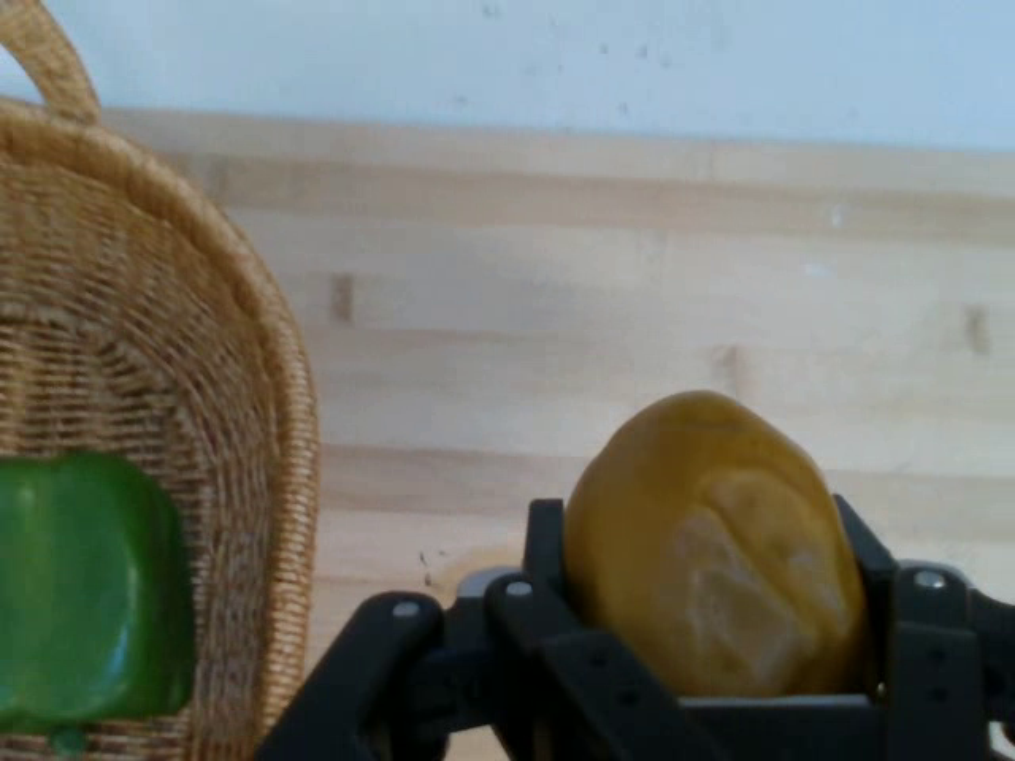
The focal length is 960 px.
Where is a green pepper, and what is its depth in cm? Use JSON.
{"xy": [88, 587], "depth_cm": 26.7}
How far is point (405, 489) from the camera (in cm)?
35.0
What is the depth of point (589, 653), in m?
0.11
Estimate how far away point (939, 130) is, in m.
0.42
